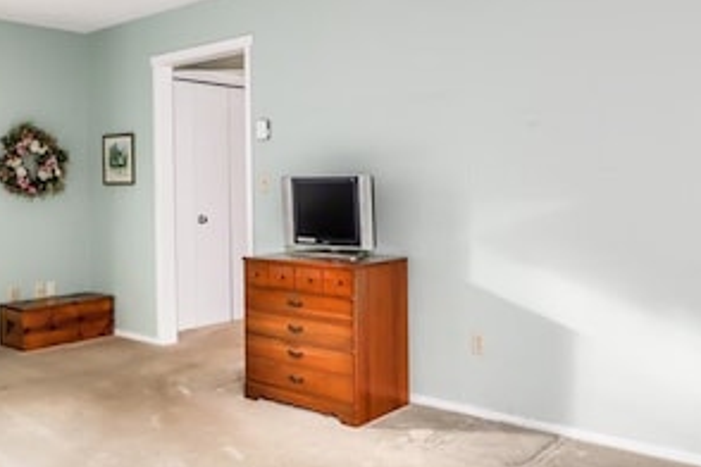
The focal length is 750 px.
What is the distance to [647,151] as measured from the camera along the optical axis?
3.36m

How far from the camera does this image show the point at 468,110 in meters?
3.88

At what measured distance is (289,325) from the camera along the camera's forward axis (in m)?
4.03

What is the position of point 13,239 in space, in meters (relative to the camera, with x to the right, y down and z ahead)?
(-2.63, 0.04, 5.66)

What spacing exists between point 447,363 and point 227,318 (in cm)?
291

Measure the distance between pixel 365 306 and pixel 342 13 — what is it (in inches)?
68.9

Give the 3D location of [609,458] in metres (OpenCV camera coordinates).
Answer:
(1.10, 0.96, 3.37)

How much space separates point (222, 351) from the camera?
538 centimetres

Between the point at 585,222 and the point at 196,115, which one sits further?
the point at 196,115

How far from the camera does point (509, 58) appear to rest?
3.73 metres

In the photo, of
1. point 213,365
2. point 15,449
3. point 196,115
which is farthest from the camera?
point 196,115

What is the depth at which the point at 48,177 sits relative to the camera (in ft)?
18.8

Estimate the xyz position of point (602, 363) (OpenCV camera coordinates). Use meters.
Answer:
(1.13, 0.58, 3.53)

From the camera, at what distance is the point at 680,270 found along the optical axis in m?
3.31

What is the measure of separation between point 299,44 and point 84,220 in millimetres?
2691

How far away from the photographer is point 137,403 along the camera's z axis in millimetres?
4078

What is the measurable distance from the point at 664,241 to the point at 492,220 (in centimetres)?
81

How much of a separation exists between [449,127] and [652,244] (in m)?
1.15

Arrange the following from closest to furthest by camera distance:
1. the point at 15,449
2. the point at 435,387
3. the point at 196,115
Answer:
1. the point at 15,449
2. the point at 435,387
3. the point at 196,115

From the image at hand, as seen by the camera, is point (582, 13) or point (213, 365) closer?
point (582, 13)

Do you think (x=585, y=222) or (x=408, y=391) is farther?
(x=408, y=391)

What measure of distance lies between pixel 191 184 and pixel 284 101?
1682mm

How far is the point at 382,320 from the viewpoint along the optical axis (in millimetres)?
3950
